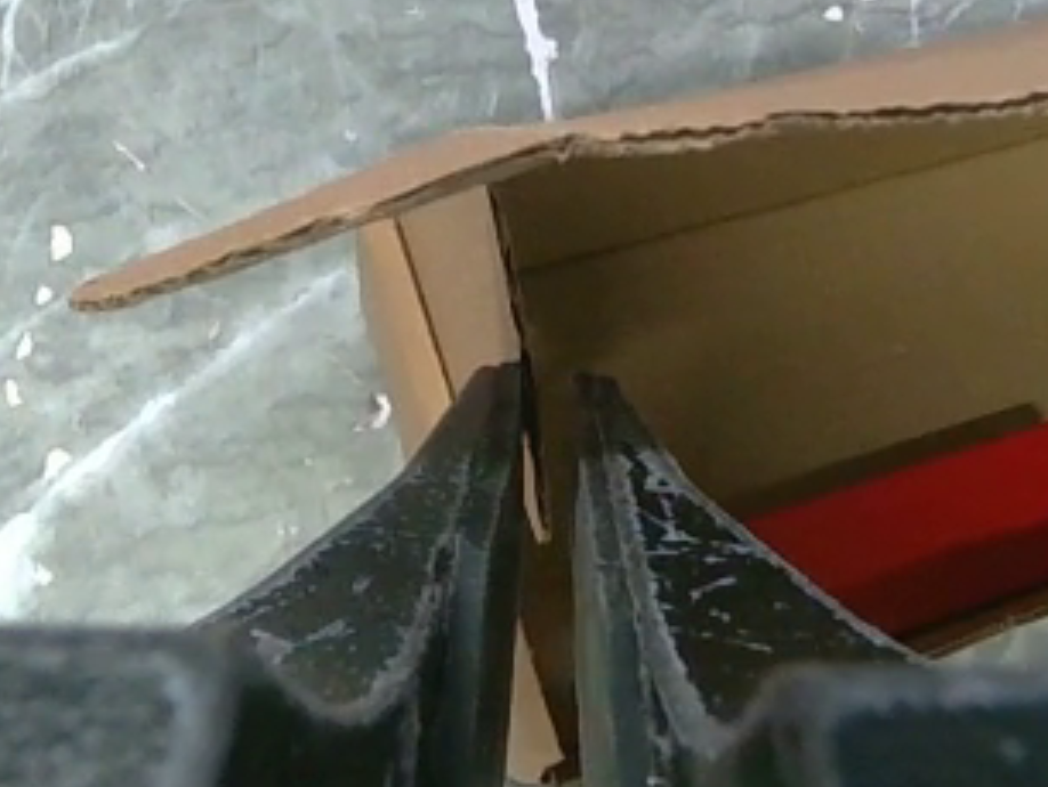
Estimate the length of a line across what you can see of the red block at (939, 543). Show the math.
Actual size: about 2.8 cm
Endpoints: (911, 465), (964, 613)
Size in pixels = sqrt((964 - 911)^2 + (613 - 465)^2) = 157 px
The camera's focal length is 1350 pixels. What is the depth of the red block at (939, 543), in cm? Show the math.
Depth = focal length * actual size / size in pixels = 1350 * 2.8 / 157 = 24.1 cm
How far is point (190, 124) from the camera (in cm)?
27.5
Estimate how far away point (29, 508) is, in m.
0.245
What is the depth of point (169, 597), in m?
0.243
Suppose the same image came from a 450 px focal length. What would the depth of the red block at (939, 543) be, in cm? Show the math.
Depth = focal length * actual size / size in pixels = 450 * 2.8 / 157 = 8.0 cm
